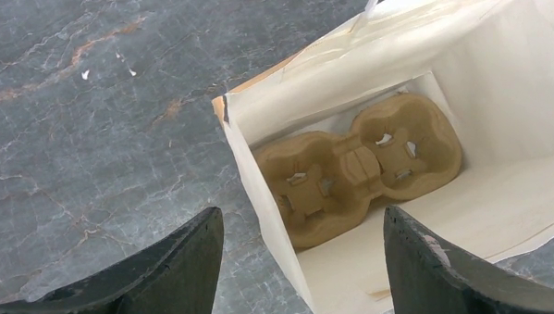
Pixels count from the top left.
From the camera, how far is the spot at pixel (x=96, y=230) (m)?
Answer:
0.415
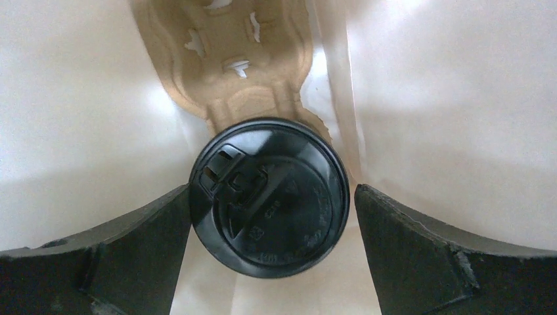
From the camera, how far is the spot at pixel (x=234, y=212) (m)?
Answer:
0.143
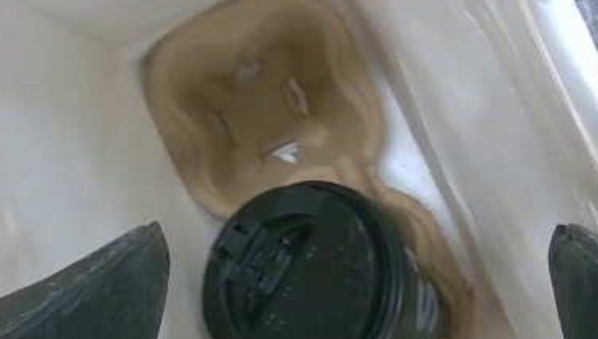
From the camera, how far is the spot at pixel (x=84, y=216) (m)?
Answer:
0.376
